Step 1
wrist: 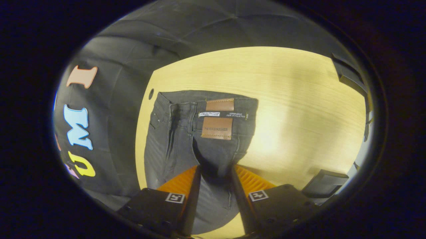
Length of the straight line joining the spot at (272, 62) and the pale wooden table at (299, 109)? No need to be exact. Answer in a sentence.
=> I'd say 5 inches.
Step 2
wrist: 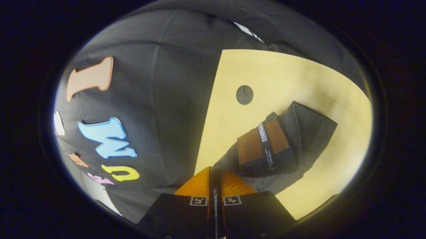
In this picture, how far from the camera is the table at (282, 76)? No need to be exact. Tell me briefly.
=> Approximately 7 inches.
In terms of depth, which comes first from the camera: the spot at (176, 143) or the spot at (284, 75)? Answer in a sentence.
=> The spot at (284, 75) is the nearer one.
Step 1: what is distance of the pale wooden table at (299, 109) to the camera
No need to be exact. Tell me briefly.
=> Approximately 5 inches.
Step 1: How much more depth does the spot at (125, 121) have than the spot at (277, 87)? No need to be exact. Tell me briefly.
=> Something like 20 inches.
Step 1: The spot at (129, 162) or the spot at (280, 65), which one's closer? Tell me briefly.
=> The spot at (280, 65), by the look of it.
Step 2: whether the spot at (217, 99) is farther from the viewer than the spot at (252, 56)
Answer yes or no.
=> Yes
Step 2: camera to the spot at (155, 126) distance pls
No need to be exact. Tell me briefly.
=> About 23 inches.
